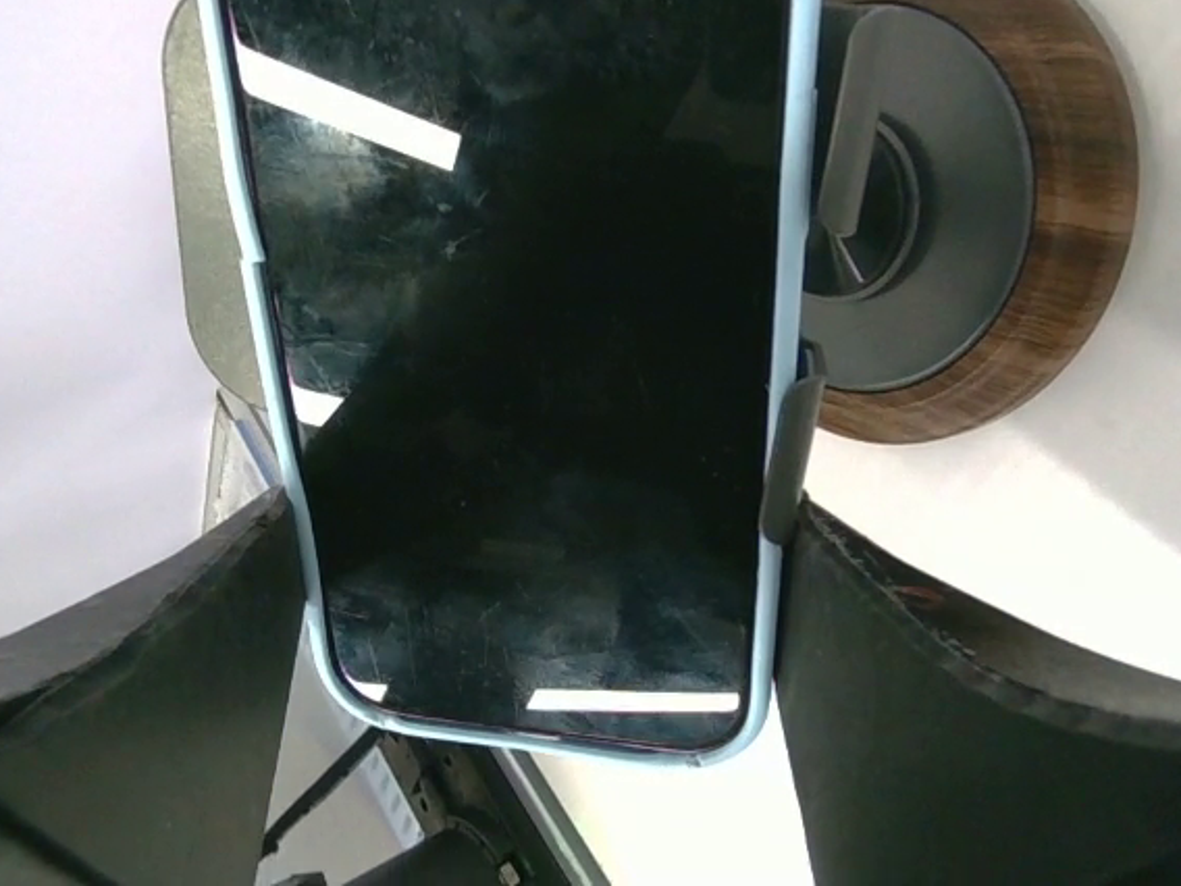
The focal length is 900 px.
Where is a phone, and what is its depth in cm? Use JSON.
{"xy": [512, 59], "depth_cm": 10.1}
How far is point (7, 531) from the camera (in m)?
0.491
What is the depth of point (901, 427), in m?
0.182
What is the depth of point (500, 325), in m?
0.113
